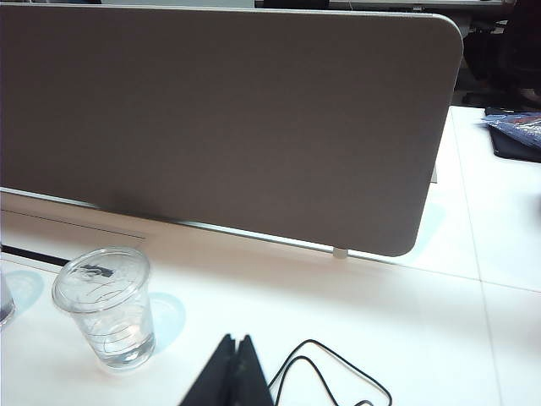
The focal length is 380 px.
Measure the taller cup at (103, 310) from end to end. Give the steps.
True span: about 13.9 cm
Endpoints: (98, 250), (108, 369)
Apparent span = sqrt((108 - 98)^2 + (369 - 250)^2) = 119 px
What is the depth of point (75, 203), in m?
0.734
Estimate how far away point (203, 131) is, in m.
0.539
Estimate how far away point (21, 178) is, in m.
0.718
